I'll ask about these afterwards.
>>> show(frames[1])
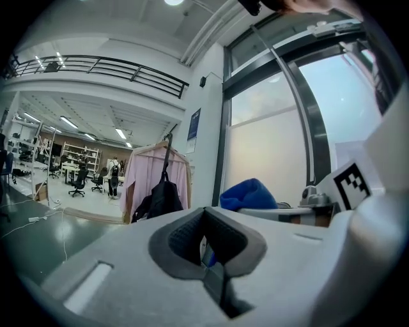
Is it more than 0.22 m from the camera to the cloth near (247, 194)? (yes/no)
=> No
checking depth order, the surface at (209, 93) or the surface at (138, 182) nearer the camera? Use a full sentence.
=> Comparing how far the surface at (209, 93) and the surface at (138, 182) are from the camera, the nearer is the surface at (138, 182).
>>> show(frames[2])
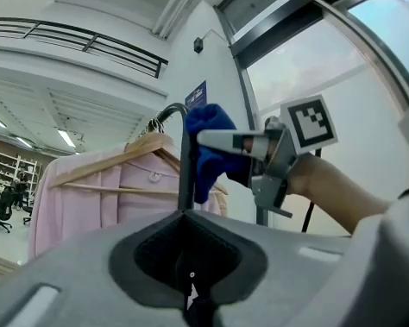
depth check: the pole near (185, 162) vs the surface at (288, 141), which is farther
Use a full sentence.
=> Of the pole near (185, 162) and the surface at (288, 141), the one with the larger depth is the pole near (185, 162).
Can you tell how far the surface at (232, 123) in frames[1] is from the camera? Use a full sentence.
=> The z-distance from the camera to the surface at (232, 123) in frames[1] is 1.27 m.
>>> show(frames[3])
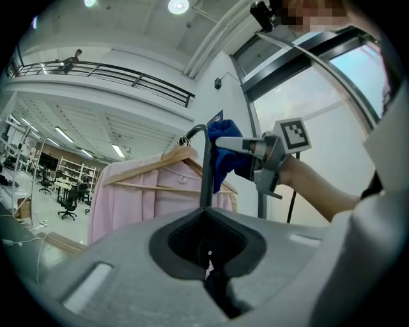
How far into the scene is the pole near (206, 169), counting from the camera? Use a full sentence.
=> The photo places the pole near (206, 169) at a depth of 0.19 m.
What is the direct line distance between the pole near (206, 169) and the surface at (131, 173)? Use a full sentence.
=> The 3D distance between the pole near (206, 169) and the surface at (131, 173) comes to 0.20 m.
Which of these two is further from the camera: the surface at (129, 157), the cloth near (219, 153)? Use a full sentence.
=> Measured from the camera, the farther of the surface at (129, 157) and the cloth near (219, 153) is the surface at (129, 157).
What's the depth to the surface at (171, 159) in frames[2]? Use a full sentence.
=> The surface at (171, 159) in frames[2] sits 0.33 m from the camera.
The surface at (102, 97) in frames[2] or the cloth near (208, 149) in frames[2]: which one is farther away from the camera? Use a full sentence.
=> Measured from the camera, the farther of the surface at (102, 97) in frames[2] and the cloth near (208, 149) in frames[2] is the surface at (102, 97) in frames[2].
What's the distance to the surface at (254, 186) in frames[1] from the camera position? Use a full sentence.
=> The surface at (254, 186) in frames[1] has a depth from the camera of 0.14 m.
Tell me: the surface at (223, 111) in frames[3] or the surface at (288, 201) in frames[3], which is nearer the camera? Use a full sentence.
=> When the surface at (223, 111) in frames[3] and the surface at (288, 201) in frames[3] are compared by distance to the camera, the closer is the surface at (288, 201) in frames[3].
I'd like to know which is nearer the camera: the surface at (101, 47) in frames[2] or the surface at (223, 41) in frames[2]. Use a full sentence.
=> Looking at the surface at (101, 47) in frames[2] and the surface at (223, 41) in frames[2], the camera sits closer to the surface at (223, 41) in frames[2].
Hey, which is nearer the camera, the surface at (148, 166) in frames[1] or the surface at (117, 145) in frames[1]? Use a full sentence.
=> Between the surface at (117, 145) in frames[1] and the surface at (148, 166) in frames[1], the nearer to the camera turns out to be the surface at (148, 166) in frames[1].
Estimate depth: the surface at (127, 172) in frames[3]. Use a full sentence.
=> The distance from the camera to the surface at (127, 172) in frames[3] comes out to 0.21 m.
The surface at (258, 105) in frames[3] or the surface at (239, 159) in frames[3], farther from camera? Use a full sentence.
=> Measured from the camera, the farther of the surface at (258, 105) in frames[3] and the surface at (239, 159) in frames[3] is the surface at (258, 105) in frames[3].
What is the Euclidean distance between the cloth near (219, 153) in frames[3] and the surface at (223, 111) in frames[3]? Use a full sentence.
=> The cloth near (219, 153) in frames[3] and the surface at (223, 111) in frames[3] are 0.94 m apart.
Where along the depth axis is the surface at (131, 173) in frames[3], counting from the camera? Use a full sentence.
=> The surface at (131, 173) in frames[3] has a depth from the camera of 0.22 m.
